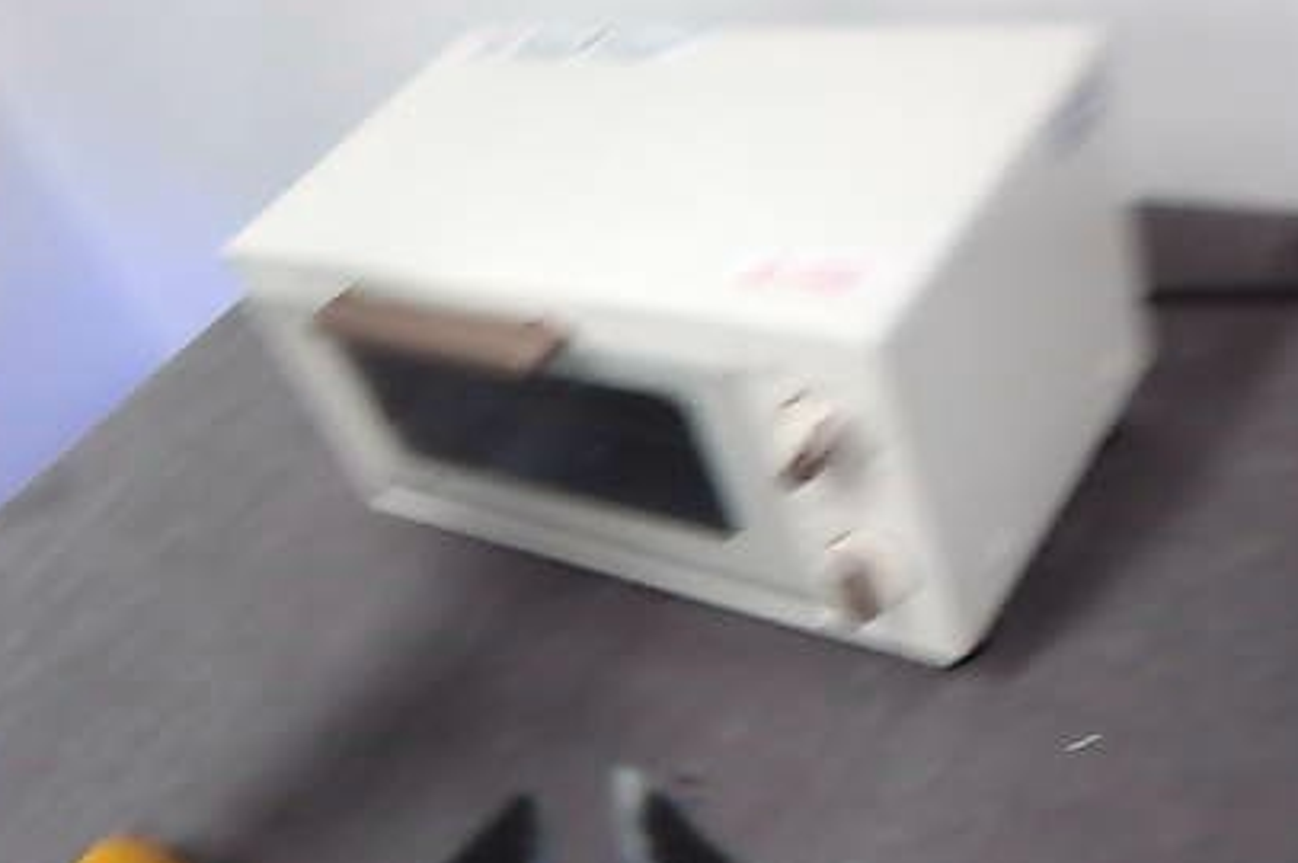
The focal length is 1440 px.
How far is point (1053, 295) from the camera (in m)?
0.592
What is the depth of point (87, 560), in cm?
90.5
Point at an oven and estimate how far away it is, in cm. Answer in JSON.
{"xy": [730, 298], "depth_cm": 52.6}
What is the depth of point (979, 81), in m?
0.580
